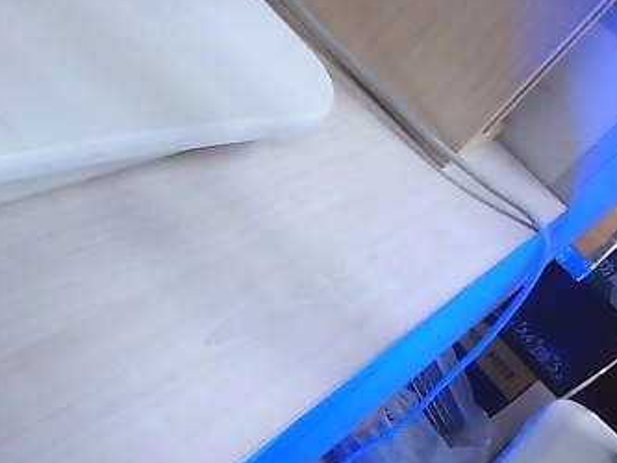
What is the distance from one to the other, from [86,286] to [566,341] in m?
1.21

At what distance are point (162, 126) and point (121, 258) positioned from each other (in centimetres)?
7.0

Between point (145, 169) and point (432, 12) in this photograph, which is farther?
point (432, 12)

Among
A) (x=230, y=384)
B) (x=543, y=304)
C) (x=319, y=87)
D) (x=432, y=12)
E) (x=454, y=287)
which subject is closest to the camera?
(x=230, y=384)

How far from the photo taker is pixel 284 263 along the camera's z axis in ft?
1.62

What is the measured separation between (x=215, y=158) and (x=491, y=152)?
0.31 m

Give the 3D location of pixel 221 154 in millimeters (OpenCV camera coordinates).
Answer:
(-55, -49, 529)

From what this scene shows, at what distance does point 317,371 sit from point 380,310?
0.269ft

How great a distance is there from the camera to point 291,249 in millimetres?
508

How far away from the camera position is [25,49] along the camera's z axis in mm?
394

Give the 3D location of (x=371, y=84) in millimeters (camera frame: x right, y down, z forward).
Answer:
(50, -119, 691)

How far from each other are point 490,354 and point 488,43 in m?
0.98

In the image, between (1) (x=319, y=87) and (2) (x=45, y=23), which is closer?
(2) (x=45, y=23)

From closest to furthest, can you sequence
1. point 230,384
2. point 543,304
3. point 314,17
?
point 230,384, point 314,17, point 543,304

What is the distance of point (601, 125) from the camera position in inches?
28.25

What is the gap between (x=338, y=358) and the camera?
46.9 centimetres

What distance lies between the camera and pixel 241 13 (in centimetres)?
53.5

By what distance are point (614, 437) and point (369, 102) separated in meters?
0.31

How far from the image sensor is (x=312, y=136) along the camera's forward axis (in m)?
0.61

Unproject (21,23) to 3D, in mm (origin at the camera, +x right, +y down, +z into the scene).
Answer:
(-140, -101, 405)

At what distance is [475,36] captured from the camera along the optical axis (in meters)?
0.64

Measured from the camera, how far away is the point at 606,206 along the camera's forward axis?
0.75 m
